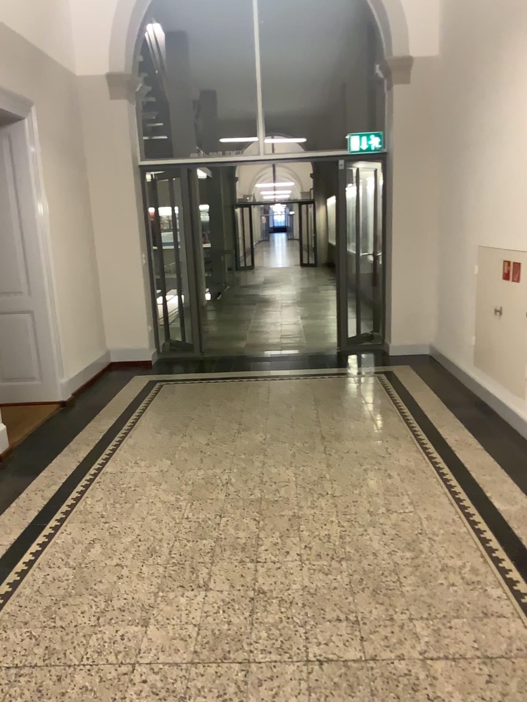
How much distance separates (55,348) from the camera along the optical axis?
489cm

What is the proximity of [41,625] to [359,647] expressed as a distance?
3.94 ft

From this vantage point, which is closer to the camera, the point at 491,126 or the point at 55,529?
the point at 55,529

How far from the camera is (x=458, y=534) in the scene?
8.89ft

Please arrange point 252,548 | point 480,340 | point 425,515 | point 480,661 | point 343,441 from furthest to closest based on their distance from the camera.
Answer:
point 480,340, point 343,441, point 425,515, point 252,548, point 480,661

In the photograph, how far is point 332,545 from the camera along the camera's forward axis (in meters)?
2.67

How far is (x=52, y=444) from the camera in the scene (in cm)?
409

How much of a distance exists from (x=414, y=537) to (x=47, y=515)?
6.14ft

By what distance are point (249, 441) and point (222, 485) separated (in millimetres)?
685

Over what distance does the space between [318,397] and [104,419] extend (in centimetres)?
174

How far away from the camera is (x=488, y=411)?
444 centimetres

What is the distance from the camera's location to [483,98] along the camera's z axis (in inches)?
172

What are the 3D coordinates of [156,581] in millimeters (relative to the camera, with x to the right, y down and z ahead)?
(-449, 1011, 2465)

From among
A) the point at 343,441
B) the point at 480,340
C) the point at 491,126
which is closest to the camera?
the point at 343,441

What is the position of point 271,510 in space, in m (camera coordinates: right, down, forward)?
(0.05, 0.87, 3.03)

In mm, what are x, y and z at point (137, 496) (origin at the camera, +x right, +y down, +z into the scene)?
(-698, 854, 3240)

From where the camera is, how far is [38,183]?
15.6 ft

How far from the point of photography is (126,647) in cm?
209

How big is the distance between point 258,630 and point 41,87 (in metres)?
4.67

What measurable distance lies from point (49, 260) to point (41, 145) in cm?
98

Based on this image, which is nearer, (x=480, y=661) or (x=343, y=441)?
(x=480, y=661)

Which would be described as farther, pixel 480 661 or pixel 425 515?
pixel 425 515

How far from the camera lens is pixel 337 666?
1.96 metres
